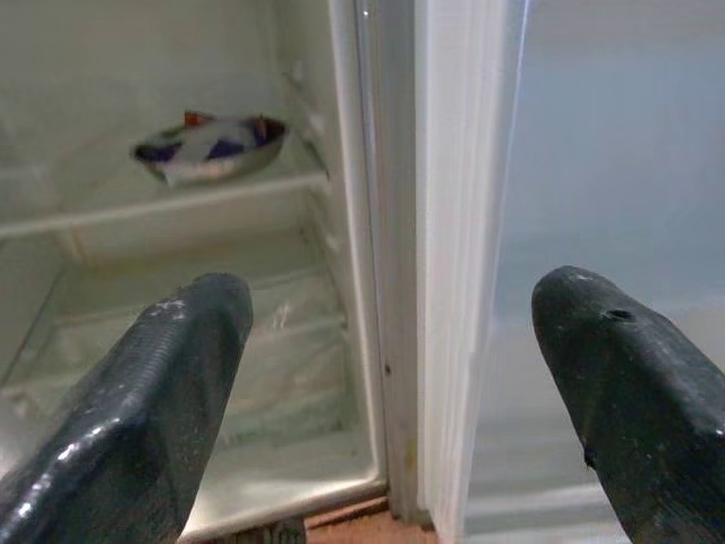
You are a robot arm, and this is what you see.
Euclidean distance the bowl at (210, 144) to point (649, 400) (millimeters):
460
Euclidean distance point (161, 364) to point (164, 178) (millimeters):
419
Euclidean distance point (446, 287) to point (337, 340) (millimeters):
306
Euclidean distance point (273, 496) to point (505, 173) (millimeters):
559
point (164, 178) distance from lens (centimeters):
43.6
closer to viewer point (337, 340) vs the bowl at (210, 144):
bowl at (210, 144)
